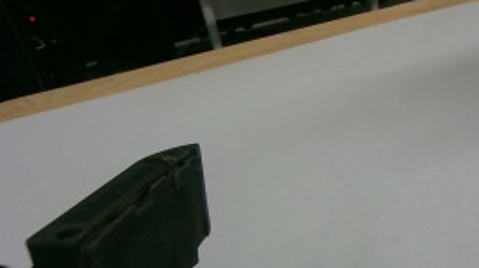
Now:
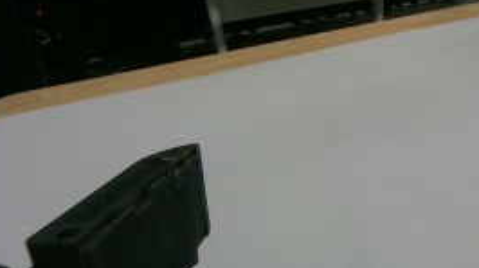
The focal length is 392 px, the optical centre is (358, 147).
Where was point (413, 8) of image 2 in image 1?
out of view
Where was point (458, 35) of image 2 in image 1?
[453, 20]
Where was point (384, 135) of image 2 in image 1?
[381, 125]
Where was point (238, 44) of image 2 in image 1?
[233, 40]
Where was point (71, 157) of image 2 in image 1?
[66, 161]
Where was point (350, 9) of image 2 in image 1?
[344, 1]
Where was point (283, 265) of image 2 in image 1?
[284, 260]
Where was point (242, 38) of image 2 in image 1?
[237, 35]
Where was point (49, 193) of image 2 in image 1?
[46, 198]
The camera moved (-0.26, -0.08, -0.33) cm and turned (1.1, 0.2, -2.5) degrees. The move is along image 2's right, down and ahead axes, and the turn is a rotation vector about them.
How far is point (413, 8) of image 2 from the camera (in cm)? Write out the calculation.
Match in image 1: out of view, so can't triangulate
Depth by eye ≈ 242.9 cm
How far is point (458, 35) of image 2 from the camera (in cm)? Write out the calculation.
Match in image 1: (453, 20)
Lens distortion: small
With the camera's turn undone = (453, 20) rotated by (-1.1, -0.2, 2.5) degrees = (456, 33)
Parallax in x = 456 - 458 = -2 px, too small to triangulate
Depth by eye ≈ 44.9 cm
